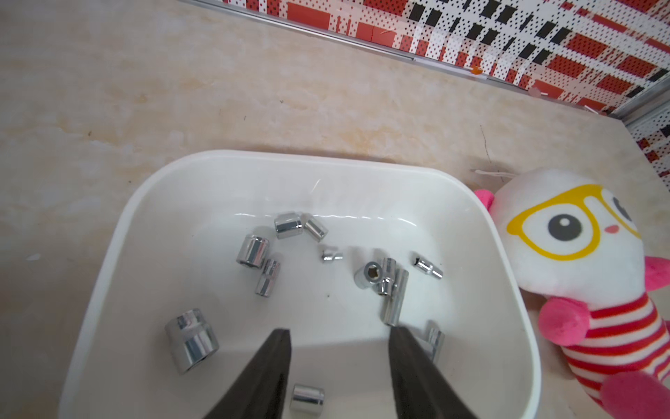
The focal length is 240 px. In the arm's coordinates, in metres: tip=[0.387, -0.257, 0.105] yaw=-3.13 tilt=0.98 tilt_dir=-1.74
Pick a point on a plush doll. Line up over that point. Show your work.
Plush doll: at (568, 233)
Going straight down, the gripper lands at: (306, 341)
Gap right in the image ≈ 0.196 m
Gap up in the image ≈ 0.070 m
Image right, in the arm's axes = (cos(yaw), sin(yaw)) = (cos(-3.13), sin(-3.13)) = (-1.000, -0.012)
Image up, in the arm's axes = (-sin(yaw), cos(yaw)) = (0.012, -1.000)
Move = gap right × image right + gap up × image up = 0.196 × (-1.000, -0.012) + 0.070 × (0.012, -1.000) = (-0.195, -0.072) m
Target = tip + move = (0.387, -0.257) + (-0.195, -0.072) = (0.192, -0.329) m
Distance to move = √((-0.195)² + (-0.072)²) = 0.208 m
Lined up before the move (within 0.02 m)? 0.208 ≥ 0.02, so no
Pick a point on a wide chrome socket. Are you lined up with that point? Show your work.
Wide chrome socket: at (192, 338)
Going straight down, the gripper lands at: (306, 341)
Gap right in the image ≈ -0.074 m
Gap up in the image ≈ 0.002 m
Image right, in the arm's axes = (cos(yaw), sin(yaw)) = (cos(-3.13), sin(-3.13)) = (-1.000, -0.012)
Image up, in the arm's axes = (-sin(yaw), cos(yaw)) = (0.012, -1.000)
Move = gap right × image right + gap up × image up = -0.074 × (-1.000, -0.012) + 0.002 × (0.012, -1.000) = (0.074, -0.001) m
Target = tip + move = (0.387, -0.257) + (0.074, -0.001) = (0.461, -0.258) m
Distance to move = √(0.074² + (-0.001)²) = 0.074 m
Lined up (within 0.02 m)? 0.074 ≥ 0.02, so no
